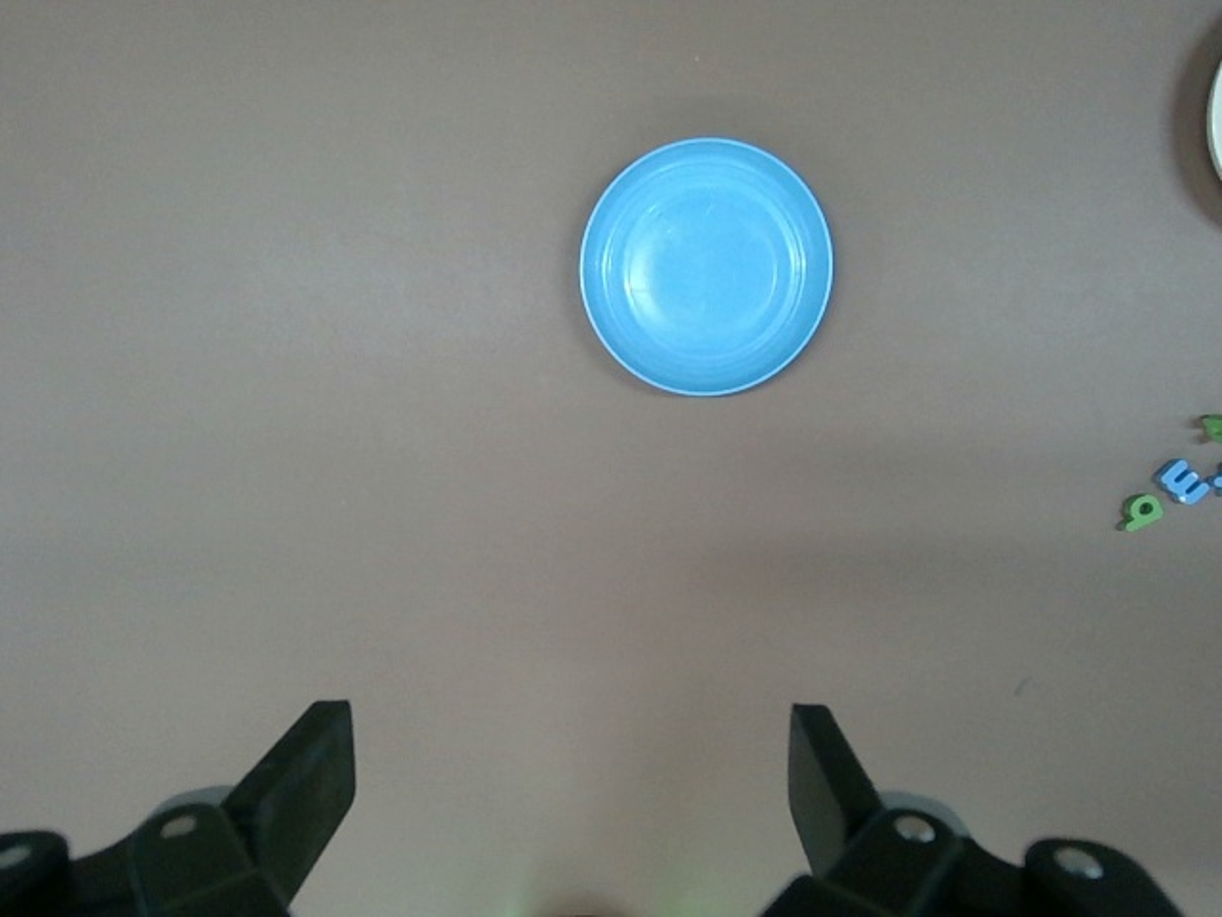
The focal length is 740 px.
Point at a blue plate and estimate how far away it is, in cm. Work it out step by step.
Location: (707, 268)
Edge pixels: (706, 138), (706, 396)
Size in pixels = 396 - 138 = 258 px
Real size ≈ 20.2 cm
Distance = focal length * real size / size in pixels = 740 * 20.2 / 258 = 57.9 cm
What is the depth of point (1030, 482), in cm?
62.4
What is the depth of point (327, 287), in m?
0.627
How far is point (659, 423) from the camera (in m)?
0.631
